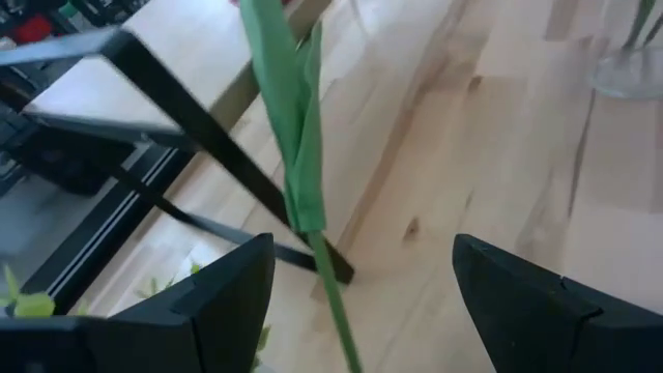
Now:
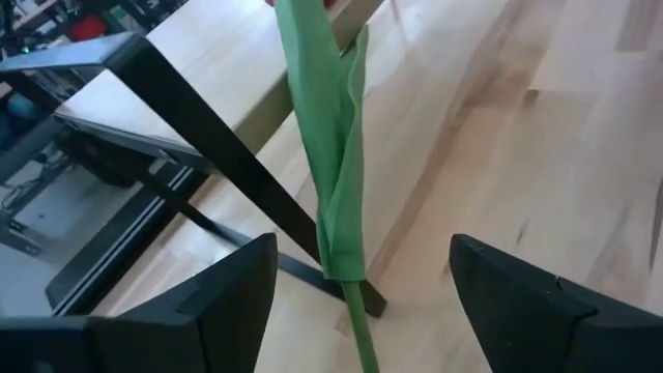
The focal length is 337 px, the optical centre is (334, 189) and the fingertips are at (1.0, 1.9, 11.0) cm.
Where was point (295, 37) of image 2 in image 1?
[258, 32]
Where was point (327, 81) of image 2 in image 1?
[287, 68]
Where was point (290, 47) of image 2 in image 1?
[254, 40]
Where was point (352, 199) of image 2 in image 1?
[312, 162]
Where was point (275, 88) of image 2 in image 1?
[242, 75]
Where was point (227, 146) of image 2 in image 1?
[205, 126]
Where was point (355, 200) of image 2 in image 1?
[316, 162]
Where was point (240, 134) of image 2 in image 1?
[214, 115]
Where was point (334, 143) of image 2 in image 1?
[295, 119]
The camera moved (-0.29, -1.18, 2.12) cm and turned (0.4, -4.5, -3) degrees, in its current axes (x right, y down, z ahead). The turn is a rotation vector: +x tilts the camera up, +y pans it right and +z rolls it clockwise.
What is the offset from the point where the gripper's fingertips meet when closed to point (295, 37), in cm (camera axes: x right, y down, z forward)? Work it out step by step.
Match in image 1: (258, 32)
Lens distortion: small
Corrected for the turn = (258, 32) rotated by (-0.4, 4.5, 3) degrees = (294, 34)
Disparity in y = 34 − 37 = -3 px, too small to triangulate
Estimated depth ≈ 10.6 cm
Right of the camera = (x − centre x) × depth ÷ focal length = (295 − 334) × 10.6 ÷ 337 = -1.2 cm
Down from the camera = (y − centre y) × depth ÷ focal length = (37 − 189) × 10.6 ÷ 337 = -4.8 cm
Offset = (right, down, depth) − fingertips = (-1.2, -4.8, 10.6) − (1.0, 1.9, 11.0) = (-2.2, -6.7, -0.4) cm
Between the fingers? no
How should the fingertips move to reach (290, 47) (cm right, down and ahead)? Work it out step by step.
Match in image 1: (254, 40)
Lens distortion: small
Corrected for the turn = (254, 40) rotated by (-0.4, 4.5, 3) degrees = (289, 42)
Disparity in y = 42 − 47 = -5 px, too small to triangulate
Estimated depth ≈ 10.9 cm
Right of the camera = (x − centre x) × depth ÷ focal length = (290 − 334) × 10.9 ÷ 337 = -1.4 cm
Down from the camera = (y − centre y) × depth ÷ focal length = (47 − 189) × 10.9 ÷ 337 = -4.6 cm
Offset = (right, down, depth) − fingertips = (-1.4, -4.6, 10.9) − (1.0, 1.9, 11.0) = (-2.4, -6.5, -0.1) cm
Between the fingers? no
